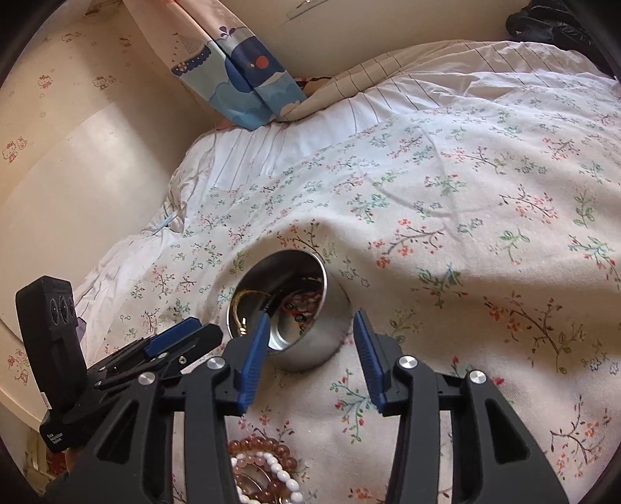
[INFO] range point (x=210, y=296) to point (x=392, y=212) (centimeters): 26.7
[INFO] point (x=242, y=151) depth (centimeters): 69.9
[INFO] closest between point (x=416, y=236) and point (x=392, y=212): point (x=416, y=236)
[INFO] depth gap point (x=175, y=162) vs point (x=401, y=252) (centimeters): 69.5
